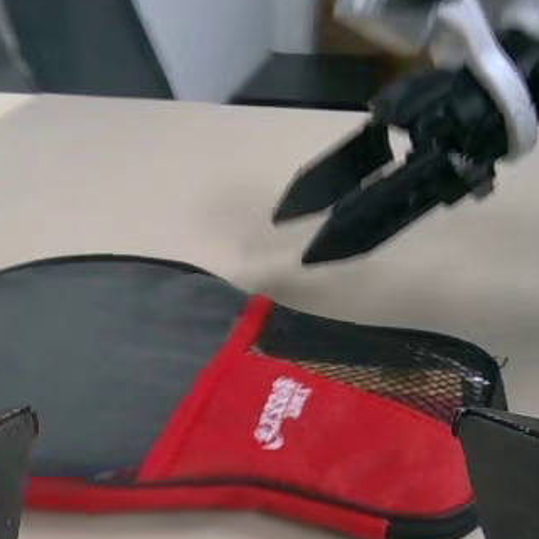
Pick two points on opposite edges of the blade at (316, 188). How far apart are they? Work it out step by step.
Actual size ≈ 7.6 cm
Opposite edges: (273, 218), (388, 138)
Apparent size = √((388 - 273)² + (218 - 138)²) = 140 px
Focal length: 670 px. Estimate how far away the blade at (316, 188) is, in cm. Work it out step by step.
Depth = focal length × actual size / apparent size = 670 × 7.6 / 140 = 36.4 cm
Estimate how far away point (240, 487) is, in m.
0.240
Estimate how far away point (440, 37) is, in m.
0.294
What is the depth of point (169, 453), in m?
0.256
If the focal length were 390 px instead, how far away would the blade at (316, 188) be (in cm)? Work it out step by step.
Depth = focal length × actual size / apparent size = 390 × 7.6 / 140 = 21.2 cm
